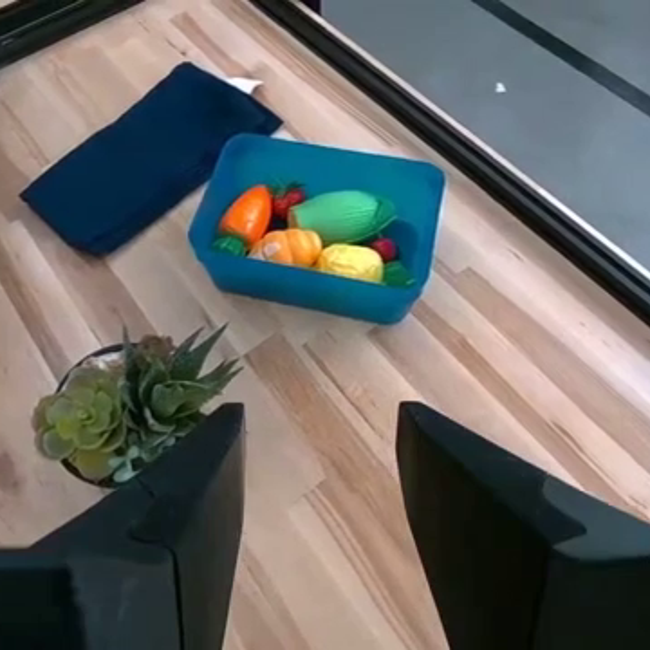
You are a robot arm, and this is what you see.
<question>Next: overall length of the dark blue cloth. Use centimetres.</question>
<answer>roughly 23 centimeters</answer>
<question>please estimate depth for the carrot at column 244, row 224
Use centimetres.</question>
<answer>roughly 49 centimeters</answer>
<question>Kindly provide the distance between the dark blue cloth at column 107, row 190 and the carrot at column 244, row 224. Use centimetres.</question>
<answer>roughly 15 centimeters</answer>
